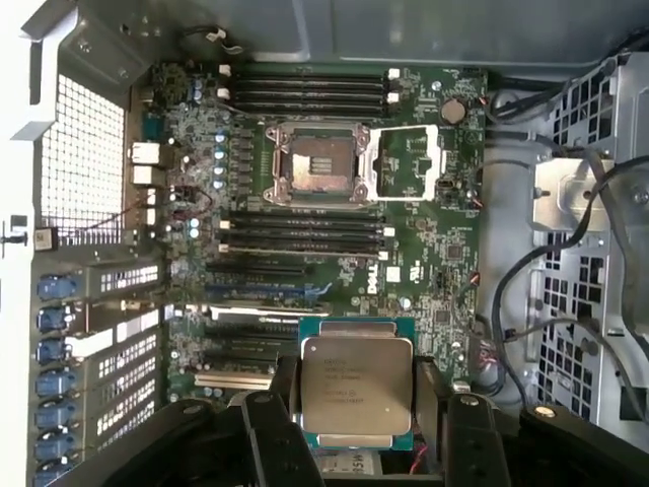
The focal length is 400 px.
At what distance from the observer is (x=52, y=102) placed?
0.233 meters

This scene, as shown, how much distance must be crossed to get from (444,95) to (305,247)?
0.183 meters

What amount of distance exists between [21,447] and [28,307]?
3.09 inches

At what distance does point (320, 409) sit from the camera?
6.12 inches

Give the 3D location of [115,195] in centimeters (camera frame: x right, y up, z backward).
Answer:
(-17.0, 4.3, -32.2)

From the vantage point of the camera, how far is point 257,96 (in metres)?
0.359

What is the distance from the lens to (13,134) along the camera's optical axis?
22.6 centimetres

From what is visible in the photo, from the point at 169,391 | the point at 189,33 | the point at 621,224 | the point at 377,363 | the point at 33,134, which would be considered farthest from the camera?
the point at 169,391

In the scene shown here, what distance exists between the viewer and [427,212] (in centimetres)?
35.9

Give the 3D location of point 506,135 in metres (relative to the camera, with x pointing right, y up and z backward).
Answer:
(0.168, 0.105, -0.370)

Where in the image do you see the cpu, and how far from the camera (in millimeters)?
(357,384), 155 millimeters

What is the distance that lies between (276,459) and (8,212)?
8.84 inches

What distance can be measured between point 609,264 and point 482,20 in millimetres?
195

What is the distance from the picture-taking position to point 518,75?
36.3cm

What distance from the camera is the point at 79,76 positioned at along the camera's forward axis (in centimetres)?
27.1

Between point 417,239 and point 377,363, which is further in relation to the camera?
point 417,239

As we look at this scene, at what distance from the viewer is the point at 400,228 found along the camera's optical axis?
36.0 cm

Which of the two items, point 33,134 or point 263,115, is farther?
point 263,115
